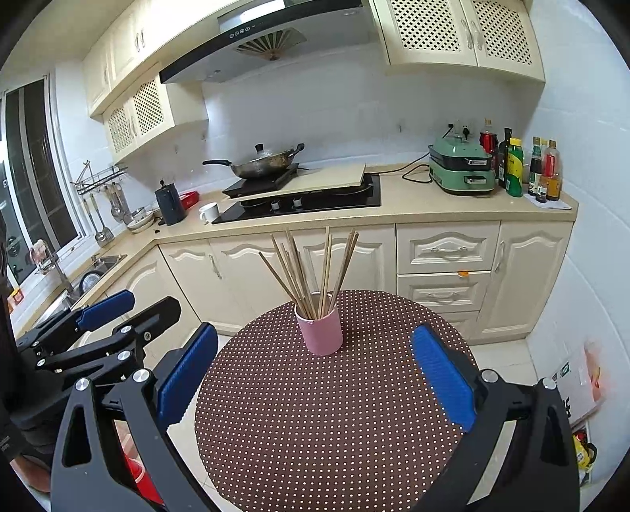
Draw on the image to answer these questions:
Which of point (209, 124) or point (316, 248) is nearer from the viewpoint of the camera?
point (316, 248)

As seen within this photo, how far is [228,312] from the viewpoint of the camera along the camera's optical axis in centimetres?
128.9

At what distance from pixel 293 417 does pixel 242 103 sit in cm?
145.7

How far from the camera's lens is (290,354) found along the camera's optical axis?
48.0 cm

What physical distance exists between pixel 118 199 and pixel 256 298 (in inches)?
49.49

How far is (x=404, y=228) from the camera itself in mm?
782

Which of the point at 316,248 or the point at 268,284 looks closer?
the point at 316,248

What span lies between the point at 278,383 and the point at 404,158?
3.880 feet

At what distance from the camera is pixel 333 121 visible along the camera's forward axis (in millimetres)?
1134

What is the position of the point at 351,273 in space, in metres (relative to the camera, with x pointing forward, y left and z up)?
(0.936, -0.141, -0.066)

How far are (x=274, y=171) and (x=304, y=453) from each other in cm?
101.8

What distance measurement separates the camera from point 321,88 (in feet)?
3.42

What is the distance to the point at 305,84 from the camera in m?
1.04

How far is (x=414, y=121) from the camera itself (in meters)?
1.03

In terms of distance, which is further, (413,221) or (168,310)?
(413,221)

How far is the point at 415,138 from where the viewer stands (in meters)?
1.08

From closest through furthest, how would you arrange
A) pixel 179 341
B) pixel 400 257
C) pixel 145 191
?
pixel 400 257 → pixel 179 341 → pixel 145 191

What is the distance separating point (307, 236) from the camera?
0.89m

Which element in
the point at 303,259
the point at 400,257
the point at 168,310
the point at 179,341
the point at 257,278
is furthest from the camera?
the point at 179,341

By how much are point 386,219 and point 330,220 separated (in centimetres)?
18.8

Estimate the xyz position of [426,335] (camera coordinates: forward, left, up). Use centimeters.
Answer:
(9.6, -4.9, -3.5)

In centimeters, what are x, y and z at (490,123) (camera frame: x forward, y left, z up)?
(80.2, -82.8, 62.5)

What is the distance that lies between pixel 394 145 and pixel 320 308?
1024mm
